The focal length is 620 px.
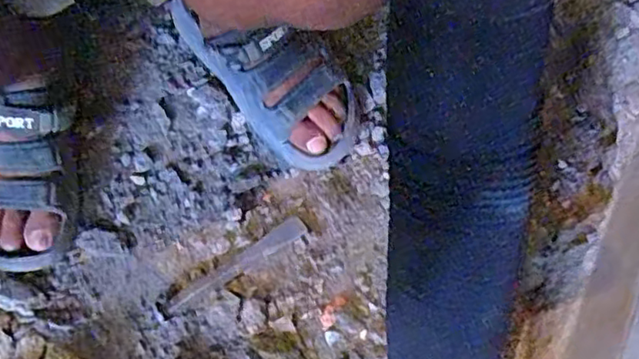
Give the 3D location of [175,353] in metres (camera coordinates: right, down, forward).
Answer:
(-0.140, 0.169, 0.602)

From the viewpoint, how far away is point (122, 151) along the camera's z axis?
66.4cm

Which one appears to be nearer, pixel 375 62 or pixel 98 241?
pixel 98 241

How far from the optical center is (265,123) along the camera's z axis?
647mm

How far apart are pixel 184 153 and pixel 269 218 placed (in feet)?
0.392

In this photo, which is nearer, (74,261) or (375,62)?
(74,261)

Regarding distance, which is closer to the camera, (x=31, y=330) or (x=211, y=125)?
(x=31, y=330)

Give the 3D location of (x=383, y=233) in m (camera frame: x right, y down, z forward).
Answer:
(0.068, 0.056, 0.653)

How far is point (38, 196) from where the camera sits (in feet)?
1.902

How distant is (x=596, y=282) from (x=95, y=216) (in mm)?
490

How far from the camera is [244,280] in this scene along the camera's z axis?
2.047 feet

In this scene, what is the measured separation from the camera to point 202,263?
63.1cm

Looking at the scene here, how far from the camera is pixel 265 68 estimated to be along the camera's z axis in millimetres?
634

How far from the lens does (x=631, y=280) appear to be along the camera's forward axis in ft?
1.647

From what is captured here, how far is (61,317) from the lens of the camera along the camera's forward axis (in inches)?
23.70

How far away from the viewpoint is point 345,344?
608mm

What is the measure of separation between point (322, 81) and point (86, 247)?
29.3cm

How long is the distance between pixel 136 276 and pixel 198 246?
0.068 meters

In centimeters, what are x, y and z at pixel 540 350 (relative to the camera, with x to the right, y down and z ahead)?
(20.4, 15.8, 57.5)

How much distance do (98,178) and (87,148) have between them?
0.115 feet

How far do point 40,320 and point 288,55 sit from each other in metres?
0.355
